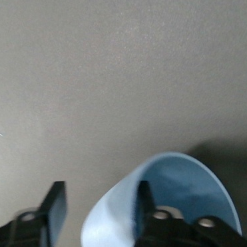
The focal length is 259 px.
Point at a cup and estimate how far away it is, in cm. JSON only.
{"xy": [188, 182], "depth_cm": 17.7}
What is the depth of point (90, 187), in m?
0.263
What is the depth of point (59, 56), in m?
0.233
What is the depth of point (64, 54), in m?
0.227
